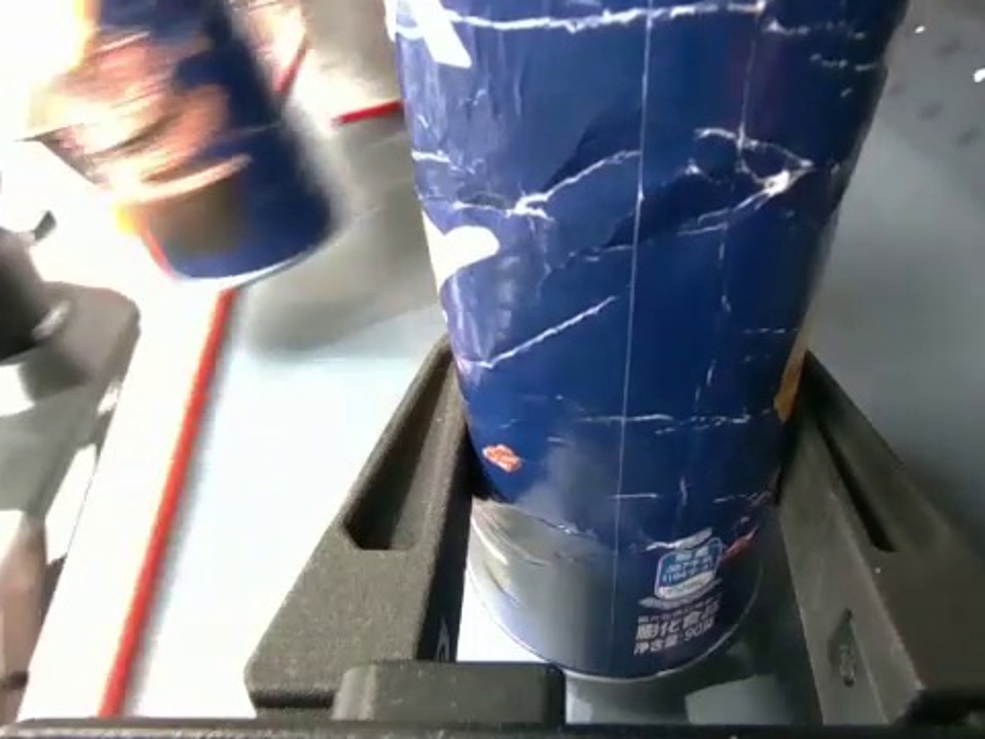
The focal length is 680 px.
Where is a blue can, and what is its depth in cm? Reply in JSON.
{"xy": [159, 115], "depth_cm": 18.6}
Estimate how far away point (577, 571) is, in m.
0.101
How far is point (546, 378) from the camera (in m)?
0.079
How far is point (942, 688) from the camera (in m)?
0.066
